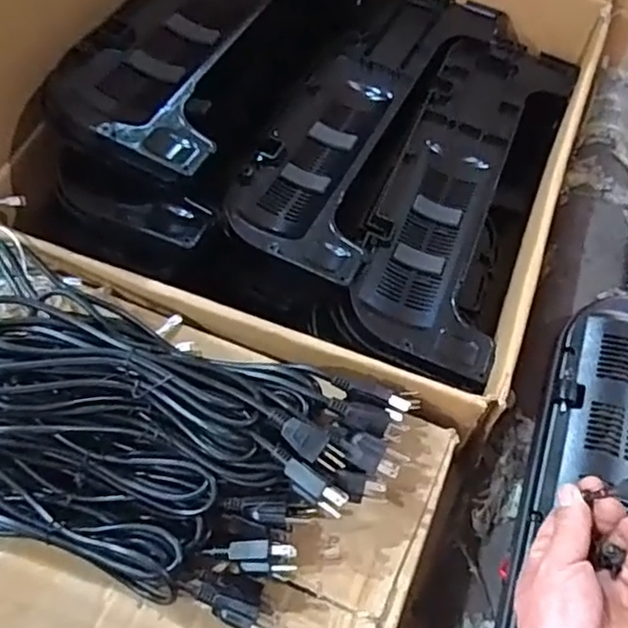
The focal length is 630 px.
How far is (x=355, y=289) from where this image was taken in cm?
64.7

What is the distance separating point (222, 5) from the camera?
0.692 meters

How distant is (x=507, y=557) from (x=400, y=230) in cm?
35.3

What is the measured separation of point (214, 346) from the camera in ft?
1.946

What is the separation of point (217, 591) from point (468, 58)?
0.689 metres

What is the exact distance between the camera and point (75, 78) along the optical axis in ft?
1.974

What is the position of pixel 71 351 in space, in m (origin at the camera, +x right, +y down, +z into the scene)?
(-0.189, 0.030, 0.505)

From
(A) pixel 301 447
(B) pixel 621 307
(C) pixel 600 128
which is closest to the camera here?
(A) pixel 301 447

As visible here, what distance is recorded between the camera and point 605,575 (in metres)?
0.429

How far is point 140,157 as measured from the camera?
58.8 centimetres

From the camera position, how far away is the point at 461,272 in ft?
2.187

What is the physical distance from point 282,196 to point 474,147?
0.790 ft

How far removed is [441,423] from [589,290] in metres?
0.247

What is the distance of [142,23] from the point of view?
2.163 ft

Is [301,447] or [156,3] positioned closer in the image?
[301,447]

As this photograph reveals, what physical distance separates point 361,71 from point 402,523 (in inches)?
21.34

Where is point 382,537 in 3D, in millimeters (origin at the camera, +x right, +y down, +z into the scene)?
(58, 187, 514)

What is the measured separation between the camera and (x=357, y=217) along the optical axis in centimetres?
72.2

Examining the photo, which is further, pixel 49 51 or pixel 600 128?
pixel 600 128

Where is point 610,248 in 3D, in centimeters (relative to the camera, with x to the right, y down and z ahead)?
(33.8, -7.4, 69.1)

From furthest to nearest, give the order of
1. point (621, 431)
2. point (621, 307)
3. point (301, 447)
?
1. point (621, 307)
2. point (621, 431)
3. point (301, 447)

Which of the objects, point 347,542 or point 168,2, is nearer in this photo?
point 347,542

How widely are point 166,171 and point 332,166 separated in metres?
0.198
